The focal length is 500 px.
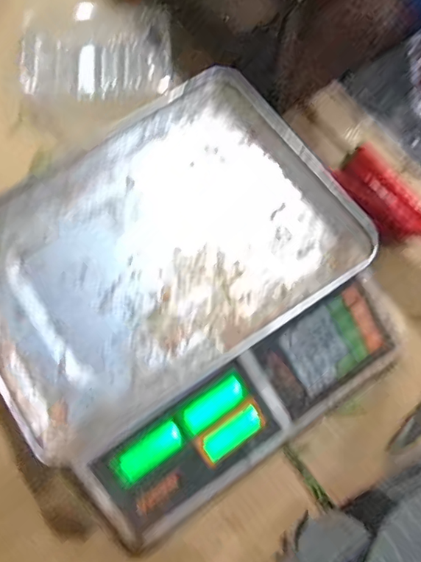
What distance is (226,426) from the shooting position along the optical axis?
0.44 meters

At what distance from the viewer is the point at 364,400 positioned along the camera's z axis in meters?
0.49

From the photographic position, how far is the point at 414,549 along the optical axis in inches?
11.48

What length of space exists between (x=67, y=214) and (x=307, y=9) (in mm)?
371

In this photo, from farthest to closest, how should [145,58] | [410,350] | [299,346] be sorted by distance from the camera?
[145,58] → [410,350] → [299,346]

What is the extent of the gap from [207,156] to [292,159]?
0.256 ft

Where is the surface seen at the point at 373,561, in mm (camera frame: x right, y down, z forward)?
(99, 172, 304)

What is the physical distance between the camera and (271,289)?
429 millimetres

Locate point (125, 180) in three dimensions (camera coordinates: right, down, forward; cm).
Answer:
(-8.1, -9.4, 46.5)

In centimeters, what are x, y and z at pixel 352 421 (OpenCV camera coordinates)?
(13.6, 13.6, 48.3)

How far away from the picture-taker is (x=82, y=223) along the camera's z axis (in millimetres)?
449

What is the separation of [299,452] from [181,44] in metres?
0.49

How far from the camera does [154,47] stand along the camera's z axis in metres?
0.62

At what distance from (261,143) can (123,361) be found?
0.24m

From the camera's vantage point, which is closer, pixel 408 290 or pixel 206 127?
pixel 206 127

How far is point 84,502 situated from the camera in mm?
445

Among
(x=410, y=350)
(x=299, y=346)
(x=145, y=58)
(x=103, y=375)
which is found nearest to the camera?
(x=103, y=375)

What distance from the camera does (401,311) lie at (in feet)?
1.72

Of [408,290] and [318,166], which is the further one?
[408,290]

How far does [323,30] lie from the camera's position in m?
0.60

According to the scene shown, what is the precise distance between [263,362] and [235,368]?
0.090 feet

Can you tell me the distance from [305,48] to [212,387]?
413 millimetres

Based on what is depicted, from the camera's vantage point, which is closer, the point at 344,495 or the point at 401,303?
the point at 344,495
